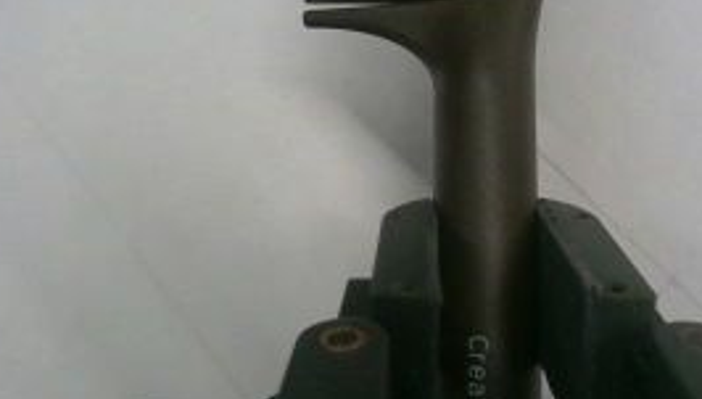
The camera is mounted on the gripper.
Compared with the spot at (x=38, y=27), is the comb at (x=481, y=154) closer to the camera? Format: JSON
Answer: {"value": true}
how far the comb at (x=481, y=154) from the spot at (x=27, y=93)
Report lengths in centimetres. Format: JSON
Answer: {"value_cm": 14.2}
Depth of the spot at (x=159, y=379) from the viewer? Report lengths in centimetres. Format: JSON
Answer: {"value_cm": 14.5}
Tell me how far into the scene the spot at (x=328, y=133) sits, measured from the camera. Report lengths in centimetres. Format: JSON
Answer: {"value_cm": 15.2}
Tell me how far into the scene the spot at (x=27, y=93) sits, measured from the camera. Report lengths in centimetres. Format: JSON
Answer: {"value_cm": 17.6}
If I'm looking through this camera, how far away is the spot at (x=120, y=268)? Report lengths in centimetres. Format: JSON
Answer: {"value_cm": 15.5}
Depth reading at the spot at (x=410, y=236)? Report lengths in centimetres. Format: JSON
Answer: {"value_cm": 8.7}
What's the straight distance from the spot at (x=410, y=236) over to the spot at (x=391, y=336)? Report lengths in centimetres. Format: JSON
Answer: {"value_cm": 1.9}
